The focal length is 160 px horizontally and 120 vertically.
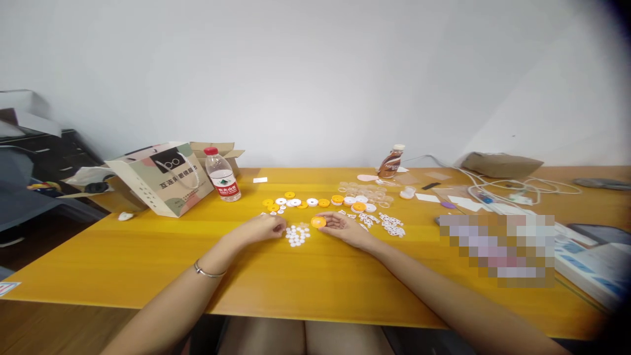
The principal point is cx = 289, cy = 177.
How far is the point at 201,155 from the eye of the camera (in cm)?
49.4

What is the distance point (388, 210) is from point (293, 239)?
28.7 centimetres

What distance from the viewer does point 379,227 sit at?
0.377 m

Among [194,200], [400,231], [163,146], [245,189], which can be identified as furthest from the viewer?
[245,189]

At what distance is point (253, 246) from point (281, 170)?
427 millimetres

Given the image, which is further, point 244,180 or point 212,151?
point 244,180

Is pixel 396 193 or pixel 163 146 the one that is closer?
pixel 163 146

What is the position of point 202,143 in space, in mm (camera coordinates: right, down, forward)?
(-358, -186, 638)

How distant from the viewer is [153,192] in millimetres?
383

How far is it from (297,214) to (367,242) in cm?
19.4

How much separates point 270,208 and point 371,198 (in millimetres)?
307

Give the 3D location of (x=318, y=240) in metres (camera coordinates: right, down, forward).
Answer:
(0.066, 0.187, 0.352)

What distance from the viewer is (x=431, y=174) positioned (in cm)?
61.9

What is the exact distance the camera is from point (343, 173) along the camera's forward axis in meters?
0.675

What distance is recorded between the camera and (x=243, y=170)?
71.2cm

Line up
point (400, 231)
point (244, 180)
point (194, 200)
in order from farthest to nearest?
point (244, 180), point (194, 200), point (400, 231)

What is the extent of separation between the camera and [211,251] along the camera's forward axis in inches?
10.76

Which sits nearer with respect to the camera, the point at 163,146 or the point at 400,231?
the point at 400,231

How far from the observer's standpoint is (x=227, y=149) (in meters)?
0.615

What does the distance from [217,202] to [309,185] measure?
32.3 centimetres

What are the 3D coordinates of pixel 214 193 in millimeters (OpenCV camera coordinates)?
(-263, 71, 544)

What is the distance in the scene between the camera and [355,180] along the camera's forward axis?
615 mm

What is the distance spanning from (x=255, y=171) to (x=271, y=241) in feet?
1.394
